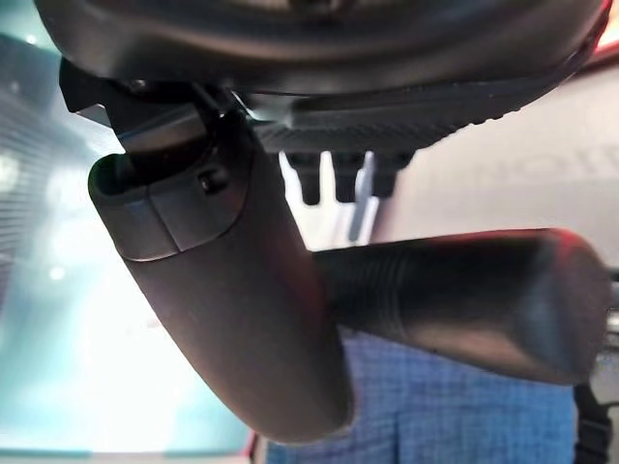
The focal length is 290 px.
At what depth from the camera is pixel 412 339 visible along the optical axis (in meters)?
0.084

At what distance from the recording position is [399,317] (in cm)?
8.5

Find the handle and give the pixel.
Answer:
(463, 301)

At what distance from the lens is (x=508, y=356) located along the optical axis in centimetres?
7.5

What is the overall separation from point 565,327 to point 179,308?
0.094 meters

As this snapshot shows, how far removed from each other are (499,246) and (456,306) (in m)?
0.021

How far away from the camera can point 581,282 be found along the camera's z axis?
7.4 centimetres

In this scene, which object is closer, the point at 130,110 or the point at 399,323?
the point at 130,110

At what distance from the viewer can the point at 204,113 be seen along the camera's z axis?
0.178 ft

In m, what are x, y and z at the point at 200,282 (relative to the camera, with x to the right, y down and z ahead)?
(-0.023, 0.009, 0.062)

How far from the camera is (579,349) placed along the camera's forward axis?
7.5 cm

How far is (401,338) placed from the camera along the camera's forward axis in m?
0.087

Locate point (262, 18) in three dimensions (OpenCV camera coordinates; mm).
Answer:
(-6, -31, 40)

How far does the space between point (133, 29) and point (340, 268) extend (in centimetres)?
8.0

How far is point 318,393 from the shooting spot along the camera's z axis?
79 millimetres

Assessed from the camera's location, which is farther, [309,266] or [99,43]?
[309,266]

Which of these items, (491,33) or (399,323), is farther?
(399,323)

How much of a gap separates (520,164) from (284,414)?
99.2 centimetres
